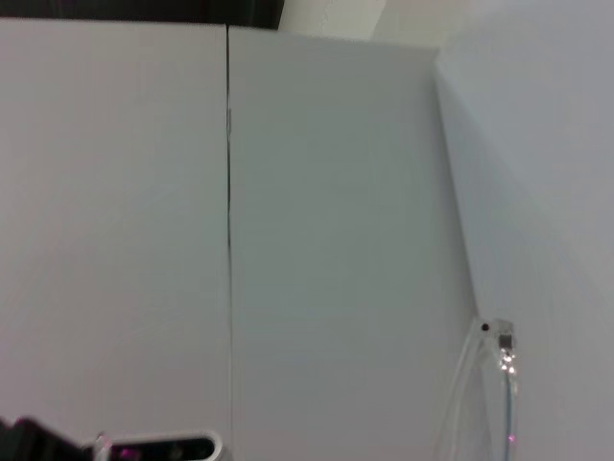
how far point (67, 49) from point (426, 146)
In cm, please. 60.2 centimetres
i need the depth for point (67, 49)
In cm, please. 93.9 centimetres
Where along the depth axis is point (248, 150), counting from the camera (cm)? 92.4 centimetres
Need to know if point (346, 440) is further from the camera than point (426, 146). Answer yes or no. no
Depth estimate for point (170, 133), please. In cm, please. 91.7 centimetres
Tell me how far into the scene point (438, 102) sits, measured from the camera. In cm, please. 100.8 centimetres
How far is point (317, 364) from where the picture was taken (cm)? 81.0 centimetres
